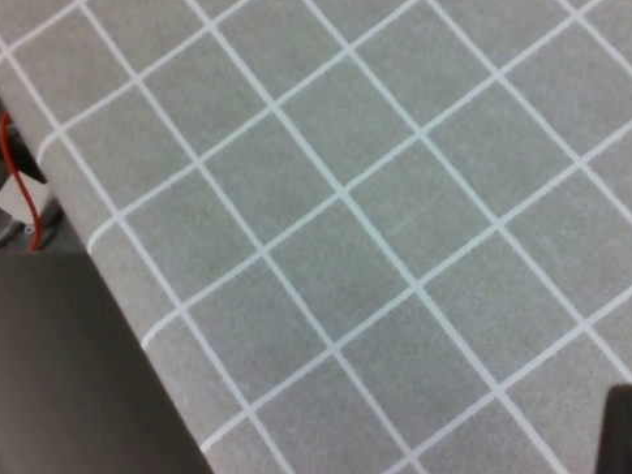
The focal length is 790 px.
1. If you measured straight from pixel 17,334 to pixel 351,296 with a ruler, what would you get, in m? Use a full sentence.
The distance of pixel 17,334 from pixel 351,296 is about 0.456 metres.
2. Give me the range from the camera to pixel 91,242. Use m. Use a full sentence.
The depth of pixel 91,242 is 0.327 metres.
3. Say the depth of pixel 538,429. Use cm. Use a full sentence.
The depth of pixel 538,429 is 27.7 centimetres.
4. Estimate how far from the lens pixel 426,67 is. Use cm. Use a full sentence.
The range from the camera to pixel 426,67 is 31.7 centimetres.
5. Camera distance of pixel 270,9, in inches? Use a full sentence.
Looking through the camera, pixel 270,9 is about 13.2 inches away.
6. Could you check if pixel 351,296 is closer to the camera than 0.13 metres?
No
